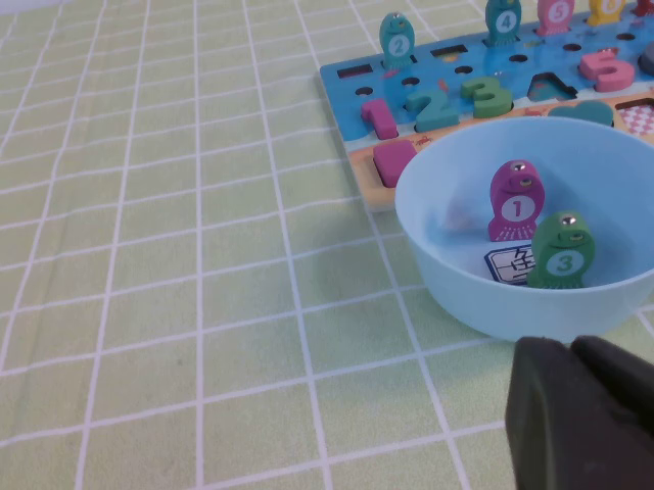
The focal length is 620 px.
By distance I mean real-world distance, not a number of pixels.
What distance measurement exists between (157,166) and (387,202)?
0.534 feet

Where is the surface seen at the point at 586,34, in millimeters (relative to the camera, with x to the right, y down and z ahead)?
(186, -157, 452)

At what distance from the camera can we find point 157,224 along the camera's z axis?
0.363 meters

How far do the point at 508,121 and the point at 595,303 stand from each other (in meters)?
0.116

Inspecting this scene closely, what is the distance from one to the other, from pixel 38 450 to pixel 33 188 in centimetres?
21.1

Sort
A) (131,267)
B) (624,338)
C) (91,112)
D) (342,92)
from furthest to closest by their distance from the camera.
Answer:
(91,112) → (342,92) → (131,267) → (624,338)

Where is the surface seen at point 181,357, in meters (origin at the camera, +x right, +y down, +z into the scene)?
(-0.067, 0.049, 0.285)

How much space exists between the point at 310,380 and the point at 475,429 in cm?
7.1

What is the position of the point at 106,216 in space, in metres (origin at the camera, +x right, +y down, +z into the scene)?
(-0.133, -0.021, 0.376)

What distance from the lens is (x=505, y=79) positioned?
419 millimetres

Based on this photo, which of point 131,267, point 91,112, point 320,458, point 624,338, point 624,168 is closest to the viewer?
point 320,458

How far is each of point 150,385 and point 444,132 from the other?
0.741 feet

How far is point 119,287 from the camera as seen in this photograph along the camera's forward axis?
0.327m

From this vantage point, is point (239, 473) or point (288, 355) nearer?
point (239, 473)

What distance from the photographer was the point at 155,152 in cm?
42.4

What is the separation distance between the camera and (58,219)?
0.381 metres

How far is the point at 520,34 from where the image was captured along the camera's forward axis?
46.5cm

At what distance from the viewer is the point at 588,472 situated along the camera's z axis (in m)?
0.067

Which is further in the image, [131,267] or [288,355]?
[131,267]

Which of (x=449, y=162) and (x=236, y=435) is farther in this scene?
(x=449, y=162)

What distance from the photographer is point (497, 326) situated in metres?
0.251

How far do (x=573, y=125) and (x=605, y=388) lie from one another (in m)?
0.231

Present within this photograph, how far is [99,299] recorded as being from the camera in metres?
0.322
